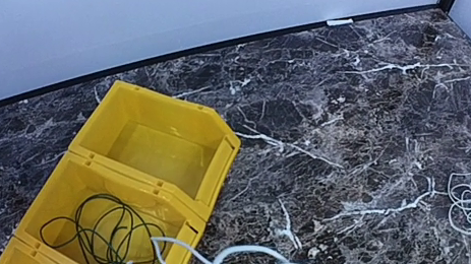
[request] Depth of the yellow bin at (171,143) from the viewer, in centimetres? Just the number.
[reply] 48.7
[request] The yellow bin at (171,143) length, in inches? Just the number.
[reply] 7.1
